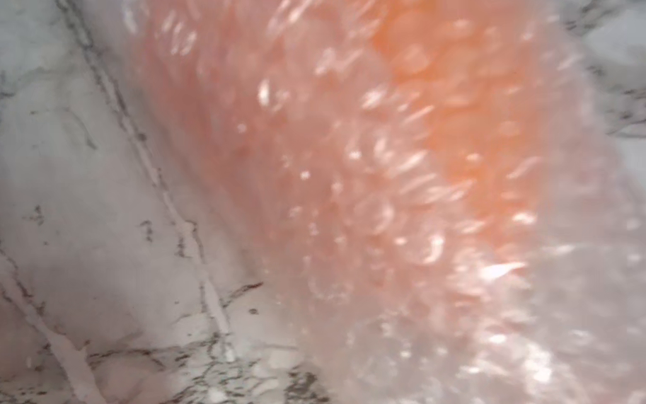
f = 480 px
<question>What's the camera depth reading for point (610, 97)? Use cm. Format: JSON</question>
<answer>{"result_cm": 23.5}</answer>
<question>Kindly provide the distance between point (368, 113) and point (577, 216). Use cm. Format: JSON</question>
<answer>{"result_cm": 4.5}</answer>
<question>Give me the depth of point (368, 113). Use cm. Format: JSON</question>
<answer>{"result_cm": 9.2}</answer>
